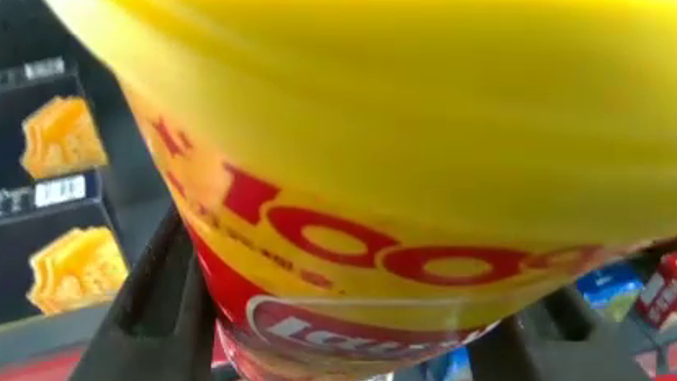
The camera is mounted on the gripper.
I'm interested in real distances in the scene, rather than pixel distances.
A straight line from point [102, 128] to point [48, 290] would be 19.6 centimeters long.
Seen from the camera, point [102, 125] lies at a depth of 49.9 centimeters.
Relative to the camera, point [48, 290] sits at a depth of 35.1 centimeters.
